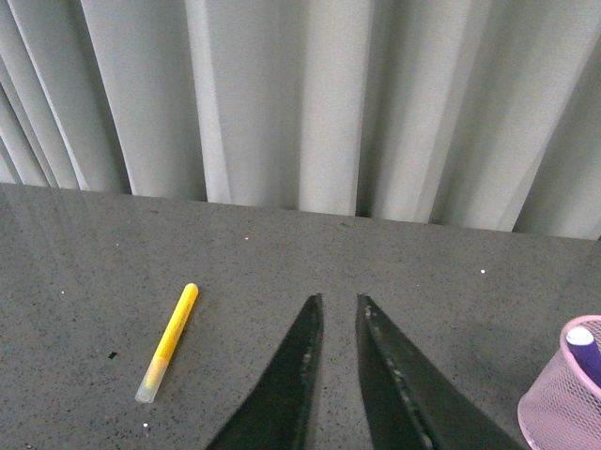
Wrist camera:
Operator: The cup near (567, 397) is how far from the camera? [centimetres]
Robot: Close to 25.2 centimetres.
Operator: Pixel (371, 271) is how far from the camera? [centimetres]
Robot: Close to 46.9 centimetres.
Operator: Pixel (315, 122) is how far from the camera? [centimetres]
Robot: Close to 50.2 centimetres.
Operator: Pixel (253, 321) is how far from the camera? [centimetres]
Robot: Close to 39.1 centimetres.
